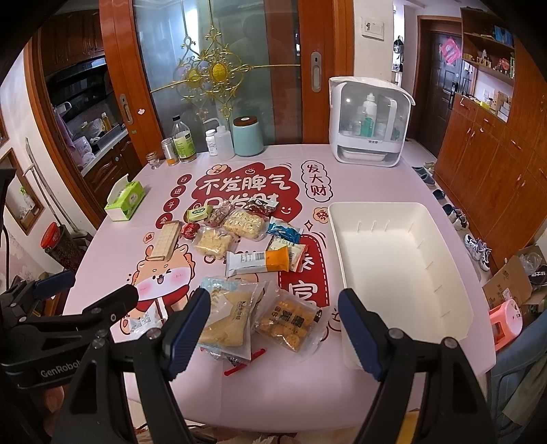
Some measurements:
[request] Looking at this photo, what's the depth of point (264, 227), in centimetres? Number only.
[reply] 46.4
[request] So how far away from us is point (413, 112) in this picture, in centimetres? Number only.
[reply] 220.0
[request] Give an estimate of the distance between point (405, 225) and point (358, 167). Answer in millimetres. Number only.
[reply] 295
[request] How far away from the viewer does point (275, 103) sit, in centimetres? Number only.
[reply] 69.3
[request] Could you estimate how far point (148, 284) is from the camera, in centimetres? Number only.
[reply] 40.4
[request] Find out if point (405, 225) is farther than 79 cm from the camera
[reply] no
